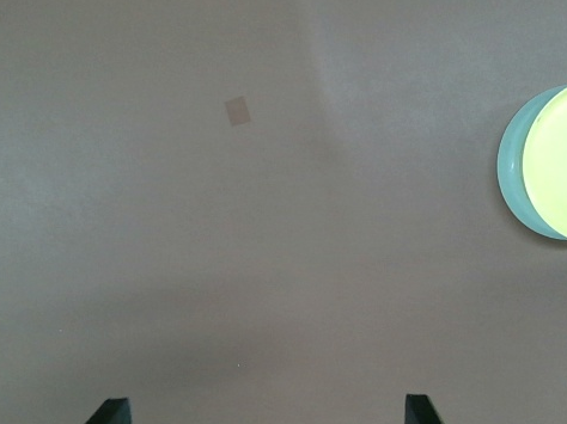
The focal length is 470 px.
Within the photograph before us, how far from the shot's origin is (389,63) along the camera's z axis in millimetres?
531

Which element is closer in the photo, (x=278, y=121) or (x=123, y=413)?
(x=123, y=413)

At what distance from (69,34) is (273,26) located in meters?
0.234

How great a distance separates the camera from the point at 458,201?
53.9 centimetres

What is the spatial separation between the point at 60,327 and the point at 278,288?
0.895 ft

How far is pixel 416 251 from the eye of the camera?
21.44 inches

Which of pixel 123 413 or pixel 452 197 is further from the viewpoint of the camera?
pixel 452 197

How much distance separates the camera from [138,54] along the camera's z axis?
0.543m

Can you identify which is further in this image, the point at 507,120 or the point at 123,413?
the point at 507,120

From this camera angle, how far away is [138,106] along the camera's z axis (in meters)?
0.547

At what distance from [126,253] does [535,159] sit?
19.19 inches

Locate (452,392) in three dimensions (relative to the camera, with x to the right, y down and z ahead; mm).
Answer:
(209, 223, 554)

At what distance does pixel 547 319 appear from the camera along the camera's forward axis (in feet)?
1.784

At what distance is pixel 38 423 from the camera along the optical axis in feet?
1.905

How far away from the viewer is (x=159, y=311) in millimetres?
563

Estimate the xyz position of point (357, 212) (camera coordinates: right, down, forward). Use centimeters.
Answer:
(8.7, 0.0, 54.4)

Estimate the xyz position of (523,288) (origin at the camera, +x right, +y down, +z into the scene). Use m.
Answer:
(0.289, 0.092, 0.543)

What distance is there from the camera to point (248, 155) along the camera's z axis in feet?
1.788

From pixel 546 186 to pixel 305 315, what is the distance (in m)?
0.314

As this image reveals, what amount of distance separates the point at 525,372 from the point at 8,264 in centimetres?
64.4

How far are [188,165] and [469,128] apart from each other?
1.082 feet
